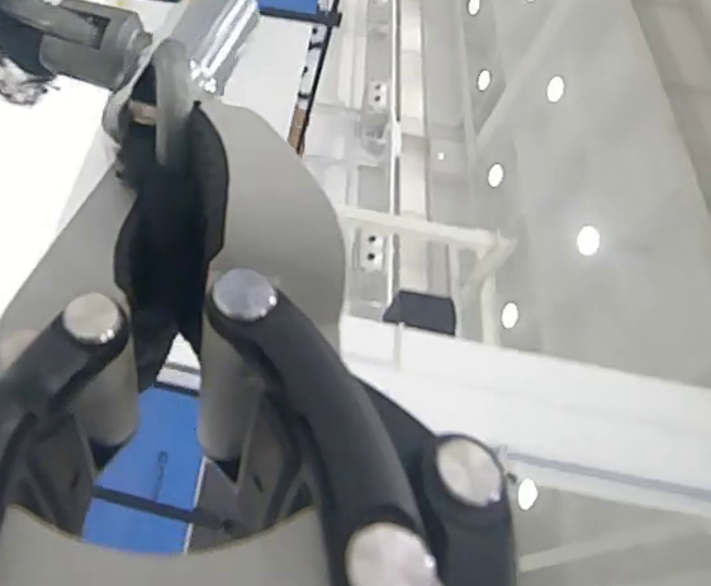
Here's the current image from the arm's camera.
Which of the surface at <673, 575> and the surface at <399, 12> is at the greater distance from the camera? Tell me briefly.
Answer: The farther one is the surface at <399, 12>.
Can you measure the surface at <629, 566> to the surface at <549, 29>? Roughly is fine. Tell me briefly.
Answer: Looks like 4.1 m.
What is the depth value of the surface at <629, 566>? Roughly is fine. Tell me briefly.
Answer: Roughly 5.0 m from the viewpoint.
